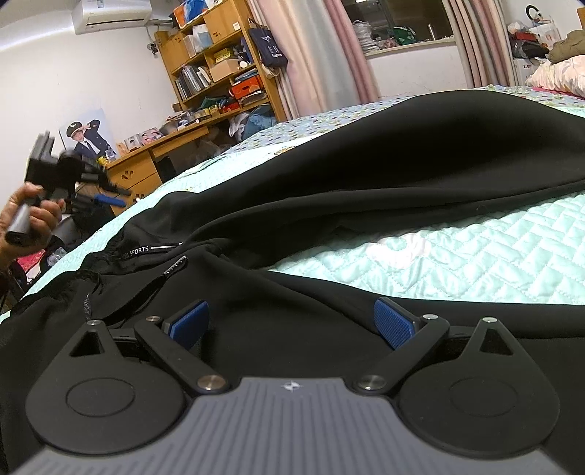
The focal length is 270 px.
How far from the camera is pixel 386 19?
6.103 ft

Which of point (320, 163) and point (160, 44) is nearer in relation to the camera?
point (320, 163)

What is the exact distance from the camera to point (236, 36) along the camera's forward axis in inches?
70.28

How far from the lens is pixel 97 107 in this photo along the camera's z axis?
1.518 m

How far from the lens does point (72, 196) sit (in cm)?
30.0

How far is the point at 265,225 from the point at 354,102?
2.175 m

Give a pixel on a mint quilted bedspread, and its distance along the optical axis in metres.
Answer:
[475, 249], 0.153 metres

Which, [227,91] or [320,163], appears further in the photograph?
[227,91]

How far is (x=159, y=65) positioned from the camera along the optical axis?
2.011 metres

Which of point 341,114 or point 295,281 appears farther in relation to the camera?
point 341,114

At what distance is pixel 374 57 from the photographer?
71.93 inches

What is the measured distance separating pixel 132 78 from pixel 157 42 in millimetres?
541

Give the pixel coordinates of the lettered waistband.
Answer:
(135, 250)

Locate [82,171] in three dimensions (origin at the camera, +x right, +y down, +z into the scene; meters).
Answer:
(-0.307, -0.095, 0.303)

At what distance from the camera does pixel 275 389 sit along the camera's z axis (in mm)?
54

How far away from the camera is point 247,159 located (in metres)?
0.765

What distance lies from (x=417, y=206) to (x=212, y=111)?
226.8 centimetres

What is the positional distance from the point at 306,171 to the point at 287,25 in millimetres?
2362

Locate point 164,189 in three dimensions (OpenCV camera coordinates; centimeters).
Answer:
(-43.6, -16.1, 85.4)
